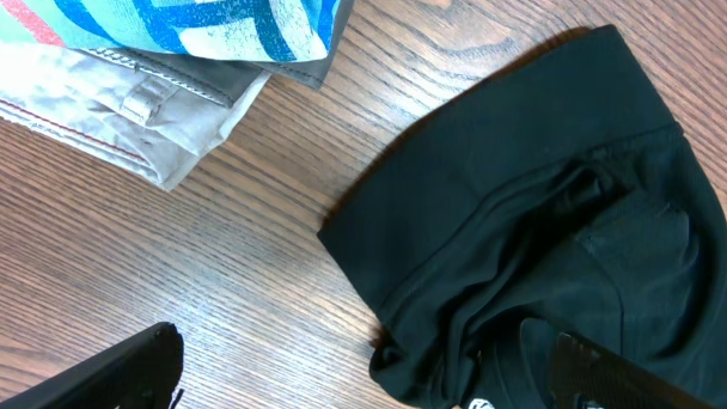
point column 654, row 287–point column 293, row 158 distance (inches) = 7.8
measured depth of point column 44, row 217 (inches) = 8.0
point column 293, row 158 depth value (inches) = 8.2
point column 12, row 168 distance from viewpoint (inches) = 7.7
Euclidean distance point column 12, row 168 to point column 44, row 217 (inches) = 1.1
point column 317, row 273 range from camera (inches) = 8.9
point column 221, row 156 depth estimate (inches) = 8.0
